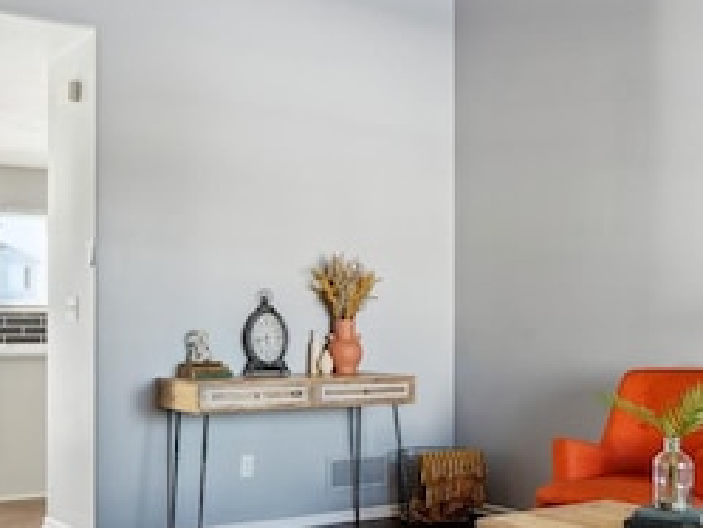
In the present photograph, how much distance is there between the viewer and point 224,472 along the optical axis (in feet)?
17.1

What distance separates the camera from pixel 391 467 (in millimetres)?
5738

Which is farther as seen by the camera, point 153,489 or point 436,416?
point 436,416

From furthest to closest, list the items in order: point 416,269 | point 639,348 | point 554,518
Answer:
1. point 416,269
2. point 639,348
3. point 554,518

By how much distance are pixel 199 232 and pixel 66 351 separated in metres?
0.89

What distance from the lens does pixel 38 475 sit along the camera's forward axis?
6.61m

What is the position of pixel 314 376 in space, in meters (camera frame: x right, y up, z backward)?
(-0.18, -0.58, -5.26)

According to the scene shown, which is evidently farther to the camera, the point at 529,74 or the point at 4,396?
the point at 4,396

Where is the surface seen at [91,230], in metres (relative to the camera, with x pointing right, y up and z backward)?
(-1.20, 0.15, -5.00)

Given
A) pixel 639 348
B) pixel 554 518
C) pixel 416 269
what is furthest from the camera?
pixel 416 269

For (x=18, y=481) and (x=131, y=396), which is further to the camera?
(x=18, y=481)

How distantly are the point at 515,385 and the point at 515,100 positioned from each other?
1.55 m

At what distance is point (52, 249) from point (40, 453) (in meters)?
1.75

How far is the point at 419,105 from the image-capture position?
5.96 metres

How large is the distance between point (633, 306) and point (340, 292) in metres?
1.56

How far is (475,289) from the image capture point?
19.2 ft

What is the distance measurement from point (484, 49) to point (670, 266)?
187cm

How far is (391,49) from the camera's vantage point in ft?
19.3

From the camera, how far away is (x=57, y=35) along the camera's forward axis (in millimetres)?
5143

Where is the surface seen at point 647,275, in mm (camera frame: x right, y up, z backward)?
(1397, -54, -4768)

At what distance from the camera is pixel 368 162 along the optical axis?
226 inches

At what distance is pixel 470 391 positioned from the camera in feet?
19.3

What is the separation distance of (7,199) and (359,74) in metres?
4.81
